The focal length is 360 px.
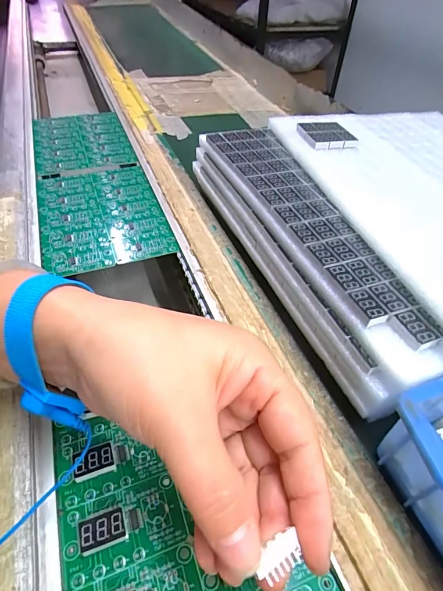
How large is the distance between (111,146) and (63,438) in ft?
1.400

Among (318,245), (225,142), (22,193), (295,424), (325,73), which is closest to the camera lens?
(295,424)

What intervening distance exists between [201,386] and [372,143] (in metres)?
0.320

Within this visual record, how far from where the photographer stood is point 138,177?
0.449 meters

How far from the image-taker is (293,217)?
0.869ft

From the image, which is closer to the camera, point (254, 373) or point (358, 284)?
point (254, 373)

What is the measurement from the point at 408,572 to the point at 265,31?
2.605 metres

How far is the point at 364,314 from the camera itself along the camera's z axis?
20.4 centimetres

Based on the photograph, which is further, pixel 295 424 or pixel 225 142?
pixel 225 142

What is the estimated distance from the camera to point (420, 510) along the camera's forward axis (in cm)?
18.4

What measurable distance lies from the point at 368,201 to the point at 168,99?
1.659 feet

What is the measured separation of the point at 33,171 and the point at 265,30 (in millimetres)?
2251

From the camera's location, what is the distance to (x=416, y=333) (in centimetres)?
19.5

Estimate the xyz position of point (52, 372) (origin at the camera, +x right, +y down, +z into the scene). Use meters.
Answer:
(-0.079, 0.036, 0.167)

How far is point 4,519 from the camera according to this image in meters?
0.182

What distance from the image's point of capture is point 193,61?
0.949 metres

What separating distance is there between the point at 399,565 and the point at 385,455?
0.050 m

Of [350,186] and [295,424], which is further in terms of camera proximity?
[350,186]

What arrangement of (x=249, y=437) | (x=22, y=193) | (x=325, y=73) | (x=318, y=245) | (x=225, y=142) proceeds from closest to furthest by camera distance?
(x=249, y=437) → (x=318, y=245) → (x=225, y=142) → (x=22, y=193) → (x=325, y=73)

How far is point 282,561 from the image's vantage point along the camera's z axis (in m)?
0.125

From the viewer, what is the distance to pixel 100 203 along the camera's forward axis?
408mm

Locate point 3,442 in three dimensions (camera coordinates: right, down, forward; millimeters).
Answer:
(-127, 86, 208)

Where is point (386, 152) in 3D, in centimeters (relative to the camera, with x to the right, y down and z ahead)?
(15.6, -13.5, 33.6)
